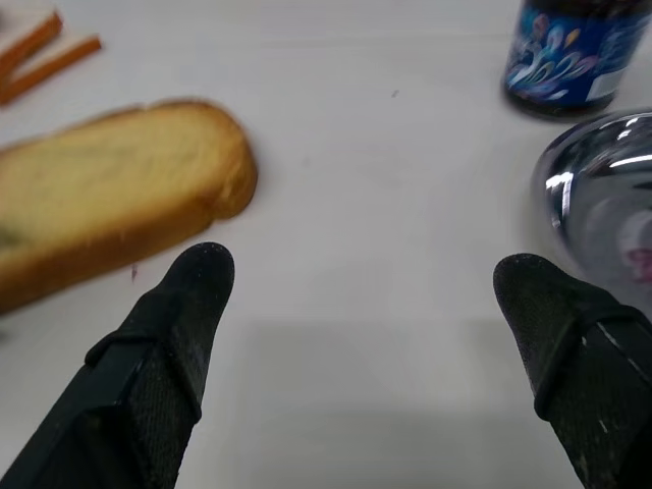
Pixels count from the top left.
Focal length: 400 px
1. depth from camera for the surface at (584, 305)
0.072 m
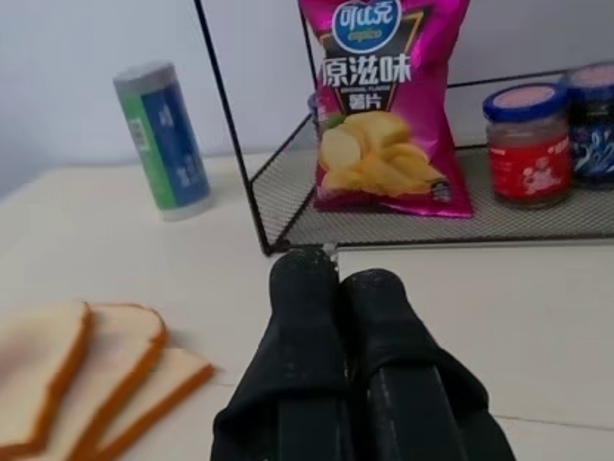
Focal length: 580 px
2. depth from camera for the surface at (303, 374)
0.065 m
